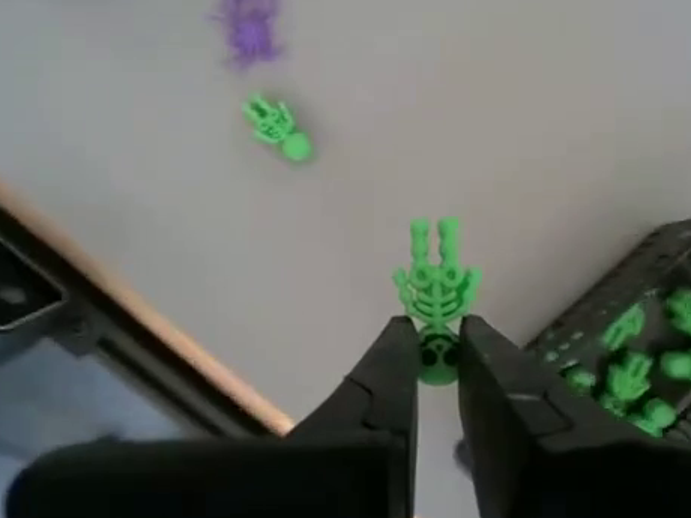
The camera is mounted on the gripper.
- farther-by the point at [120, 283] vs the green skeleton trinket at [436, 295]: 146 mm.
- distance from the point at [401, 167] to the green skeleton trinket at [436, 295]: 141 mm.
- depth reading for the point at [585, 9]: 217 mm.
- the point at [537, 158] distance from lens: 231 mm.
